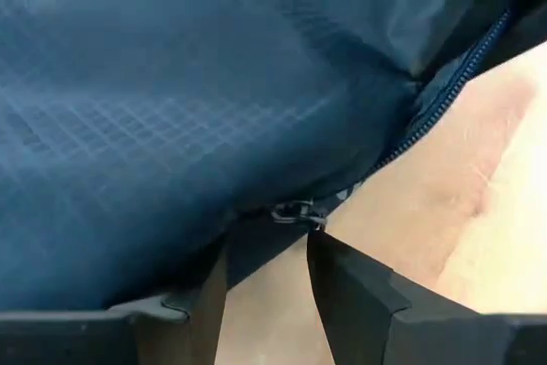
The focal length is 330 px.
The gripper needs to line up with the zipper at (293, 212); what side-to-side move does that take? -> 7mm right
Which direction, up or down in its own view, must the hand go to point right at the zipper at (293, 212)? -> up
